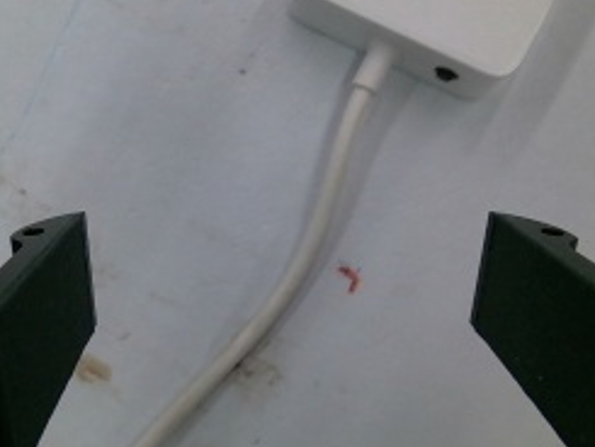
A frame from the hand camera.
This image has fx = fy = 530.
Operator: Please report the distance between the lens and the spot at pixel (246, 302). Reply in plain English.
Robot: I'd estimate 214 millimetres.
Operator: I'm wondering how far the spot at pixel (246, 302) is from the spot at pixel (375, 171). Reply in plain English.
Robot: Looks like 74 millimetres.
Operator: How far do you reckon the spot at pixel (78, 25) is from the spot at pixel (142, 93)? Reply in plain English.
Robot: roughly 40 millimetres
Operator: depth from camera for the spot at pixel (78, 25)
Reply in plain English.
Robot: Somewhere near 214 millimetres.
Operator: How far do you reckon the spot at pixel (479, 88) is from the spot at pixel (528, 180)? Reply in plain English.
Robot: Looks like 43 millimetres.
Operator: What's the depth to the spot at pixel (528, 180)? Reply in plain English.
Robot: The spot at pixel (528, 180) sits about 216 millimetres away.
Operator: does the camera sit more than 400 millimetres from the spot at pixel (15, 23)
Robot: No.
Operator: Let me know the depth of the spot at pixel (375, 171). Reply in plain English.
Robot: Somewhere near 215 millimetres.
